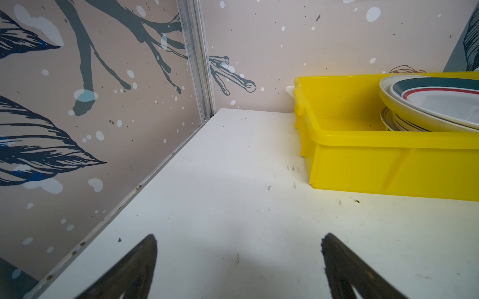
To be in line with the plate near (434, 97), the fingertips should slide 36.7 centimetres right.
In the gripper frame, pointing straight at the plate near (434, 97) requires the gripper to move up.
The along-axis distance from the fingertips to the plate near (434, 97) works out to 25.0 centimetres.
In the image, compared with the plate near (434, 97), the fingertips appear lower.
